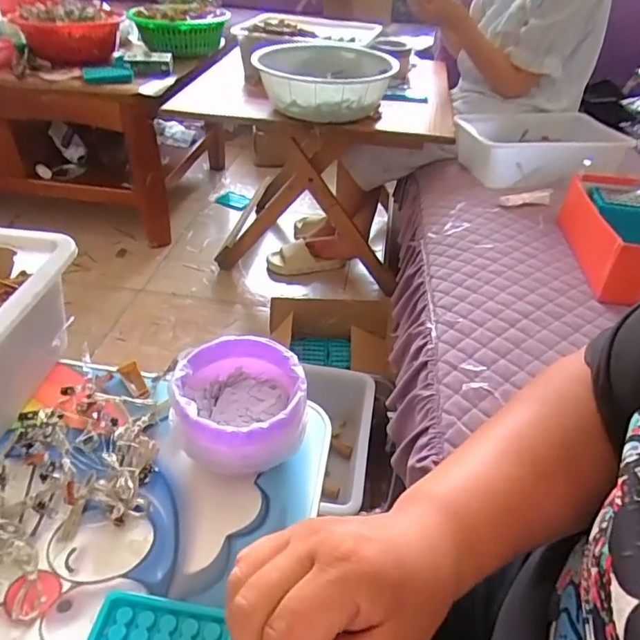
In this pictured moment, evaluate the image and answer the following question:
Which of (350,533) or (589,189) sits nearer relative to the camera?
(350,533)

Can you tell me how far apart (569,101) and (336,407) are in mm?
1018

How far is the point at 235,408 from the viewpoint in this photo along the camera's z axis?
462 mm

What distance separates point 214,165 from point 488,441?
213.5cm

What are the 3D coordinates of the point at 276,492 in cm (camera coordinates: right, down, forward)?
(-3.9, 15.4, 44.9)

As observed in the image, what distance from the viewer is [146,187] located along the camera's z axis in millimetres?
1579

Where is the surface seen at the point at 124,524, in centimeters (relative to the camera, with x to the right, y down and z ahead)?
(-16.1, 16.8, 41.4)

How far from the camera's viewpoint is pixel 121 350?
4.323 feet

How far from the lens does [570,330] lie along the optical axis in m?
0.72

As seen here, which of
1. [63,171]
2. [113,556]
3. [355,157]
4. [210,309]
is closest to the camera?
[113,556]

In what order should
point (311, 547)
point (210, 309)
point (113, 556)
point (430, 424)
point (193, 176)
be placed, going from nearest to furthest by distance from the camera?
point (311, 547), point (113, 556), point (430, 424), point (210, 309), point (193, 176)

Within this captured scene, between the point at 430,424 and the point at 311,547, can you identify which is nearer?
the point at 311,547

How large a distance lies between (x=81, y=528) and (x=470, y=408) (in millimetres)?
445

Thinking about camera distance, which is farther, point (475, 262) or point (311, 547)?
point (475, 262)

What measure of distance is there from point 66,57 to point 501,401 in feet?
5.49

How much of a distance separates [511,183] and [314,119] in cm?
46.4

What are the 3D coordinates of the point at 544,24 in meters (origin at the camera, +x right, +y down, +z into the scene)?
(0.519, -0.683, 1.166)

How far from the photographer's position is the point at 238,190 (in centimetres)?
213.8

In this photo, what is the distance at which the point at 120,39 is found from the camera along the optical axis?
69.89 inches

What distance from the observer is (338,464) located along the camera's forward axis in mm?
909

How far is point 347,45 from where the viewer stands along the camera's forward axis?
140.7 cm

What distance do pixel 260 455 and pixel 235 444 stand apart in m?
0.03

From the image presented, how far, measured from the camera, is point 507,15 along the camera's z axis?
1.29 m
